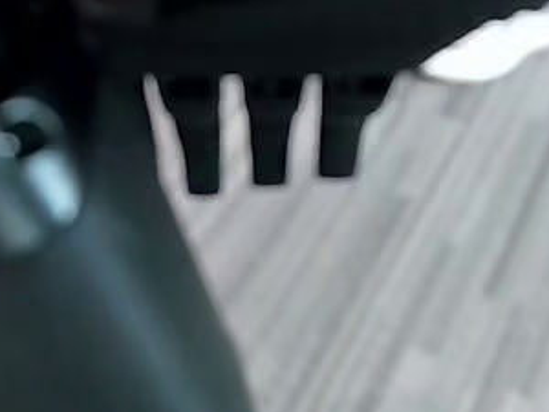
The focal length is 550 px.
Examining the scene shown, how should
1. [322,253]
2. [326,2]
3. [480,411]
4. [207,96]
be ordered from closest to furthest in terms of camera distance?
[326,2], [207,96], [480,411], [322,253]

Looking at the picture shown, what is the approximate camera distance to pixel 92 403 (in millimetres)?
76

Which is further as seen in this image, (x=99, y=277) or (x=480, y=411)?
(x=480, y=411)

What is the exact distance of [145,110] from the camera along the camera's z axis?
0.080 meters

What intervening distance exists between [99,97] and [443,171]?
756 millimetres

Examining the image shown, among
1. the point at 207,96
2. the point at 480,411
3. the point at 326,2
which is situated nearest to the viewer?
the point at 326,2

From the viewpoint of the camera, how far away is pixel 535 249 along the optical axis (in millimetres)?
704

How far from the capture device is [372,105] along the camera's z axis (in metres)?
0.100

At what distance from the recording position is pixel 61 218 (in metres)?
0.069

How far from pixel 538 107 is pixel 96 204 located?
2.864 feet

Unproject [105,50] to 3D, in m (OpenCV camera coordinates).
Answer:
(-0.021, -0.019, 0.068)

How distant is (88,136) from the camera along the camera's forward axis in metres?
0.071

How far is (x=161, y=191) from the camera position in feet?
0.273

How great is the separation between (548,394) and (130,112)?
651mm

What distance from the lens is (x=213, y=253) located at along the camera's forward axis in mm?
746

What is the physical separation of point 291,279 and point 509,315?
0.861 ft

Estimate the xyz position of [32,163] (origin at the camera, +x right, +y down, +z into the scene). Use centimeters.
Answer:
(-3.0, -0.5, 6.7)

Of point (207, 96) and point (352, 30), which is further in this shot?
point (207, 96)

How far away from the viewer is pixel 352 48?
0.065 metres

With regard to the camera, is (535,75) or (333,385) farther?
(535,75)

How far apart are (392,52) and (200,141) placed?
0.154ft

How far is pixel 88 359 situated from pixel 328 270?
2.132 ft

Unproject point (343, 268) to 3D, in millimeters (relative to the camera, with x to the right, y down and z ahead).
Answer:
(88, 80, 714)
